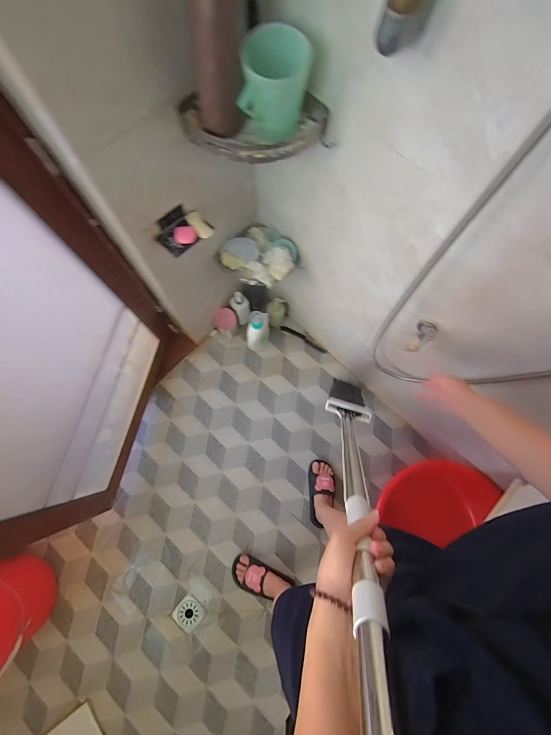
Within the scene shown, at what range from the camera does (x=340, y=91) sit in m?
0.491

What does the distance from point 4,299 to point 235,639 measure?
1207 mm

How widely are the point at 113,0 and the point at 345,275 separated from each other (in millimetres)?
631

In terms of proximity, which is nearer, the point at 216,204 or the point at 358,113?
the point at 358,113

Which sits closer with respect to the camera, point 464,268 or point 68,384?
point 464,268

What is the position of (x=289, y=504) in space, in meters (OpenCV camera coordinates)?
(0.053, 0.509, 1.124)

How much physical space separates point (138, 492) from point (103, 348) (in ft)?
1.907

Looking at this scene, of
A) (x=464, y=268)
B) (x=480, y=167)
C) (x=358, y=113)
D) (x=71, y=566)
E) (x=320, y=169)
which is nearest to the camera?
(x=480, y=167)

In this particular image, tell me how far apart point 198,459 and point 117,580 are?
1.567 ft

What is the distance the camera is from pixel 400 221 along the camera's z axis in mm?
596

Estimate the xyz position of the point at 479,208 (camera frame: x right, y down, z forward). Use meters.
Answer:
(0.313, -0.244, 0.465)

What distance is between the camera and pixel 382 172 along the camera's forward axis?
549 millimetres

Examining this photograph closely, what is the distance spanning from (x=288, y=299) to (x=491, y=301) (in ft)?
2.295

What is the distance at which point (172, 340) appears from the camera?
1200mm

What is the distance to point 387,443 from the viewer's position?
1.218 metres

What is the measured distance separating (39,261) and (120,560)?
3.254 ft

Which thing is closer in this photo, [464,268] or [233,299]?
[464,268]

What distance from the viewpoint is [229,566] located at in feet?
3.479

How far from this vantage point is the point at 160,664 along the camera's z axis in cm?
99.5

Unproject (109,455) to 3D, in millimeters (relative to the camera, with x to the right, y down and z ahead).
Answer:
(-531, 280, 968)

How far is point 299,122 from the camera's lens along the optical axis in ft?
1.844

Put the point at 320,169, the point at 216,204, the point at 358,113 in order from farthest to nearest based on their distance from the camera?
the point at 216,204
the point at 320,169
the point at 358,113

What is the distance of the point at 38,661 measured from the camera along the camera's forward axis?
37.88 inches
